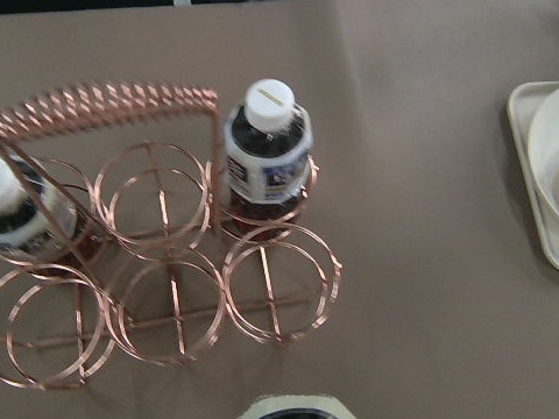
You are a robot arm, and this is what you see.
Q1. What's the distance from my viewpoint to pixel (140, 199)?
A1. 549mm

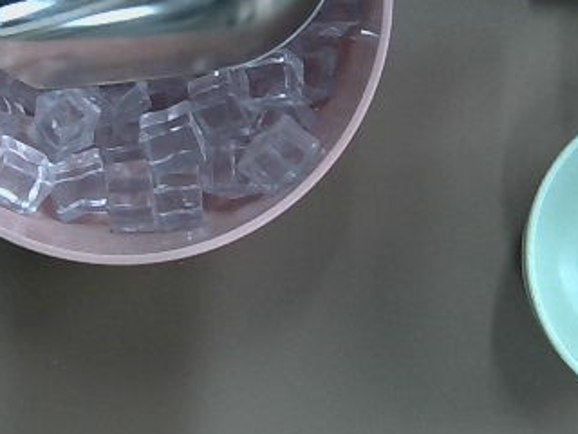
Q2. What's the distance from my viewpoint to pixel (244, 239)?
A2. 400mm

